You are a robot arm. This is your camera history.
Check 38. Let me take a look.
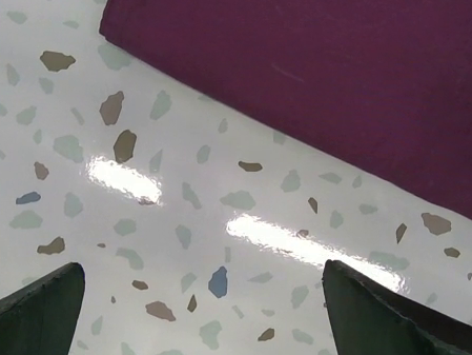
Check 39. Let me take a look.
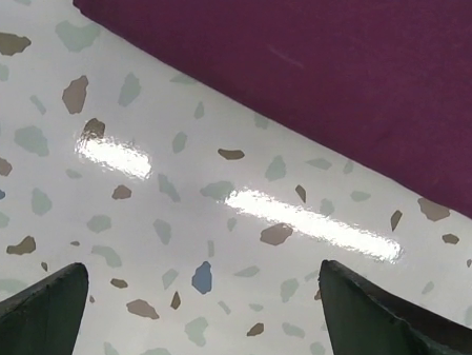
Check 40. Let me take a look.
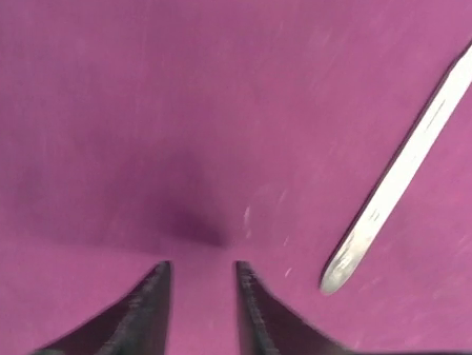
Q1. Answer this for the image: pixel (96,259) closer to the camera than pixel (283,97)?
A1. No

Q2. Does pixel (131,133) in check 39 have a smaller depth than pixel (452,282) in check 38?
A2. Yes

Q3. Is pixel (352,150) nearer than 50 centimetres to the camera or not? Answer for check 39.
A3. Yes

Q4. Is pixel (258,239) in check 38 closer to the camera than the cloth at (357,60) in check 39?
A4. No

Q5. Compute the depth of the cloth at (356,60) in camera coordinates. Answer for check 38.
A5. About 22.9 centimetres

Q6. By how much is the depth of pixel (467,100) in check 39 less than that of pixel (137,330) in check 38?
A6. 5.2 centimetres

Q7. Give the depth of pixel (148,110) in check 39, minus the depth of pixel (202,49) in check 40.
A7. 8.8 centimetres

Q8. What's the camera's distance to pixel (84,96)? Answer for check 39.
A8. About 21.3 centimetres

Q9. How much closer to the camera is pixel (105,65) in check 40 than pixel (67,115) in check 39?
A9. 8.9 centimetres

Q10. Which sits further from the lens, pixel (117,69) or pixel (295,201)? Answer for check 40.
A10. Pixel (295,201)

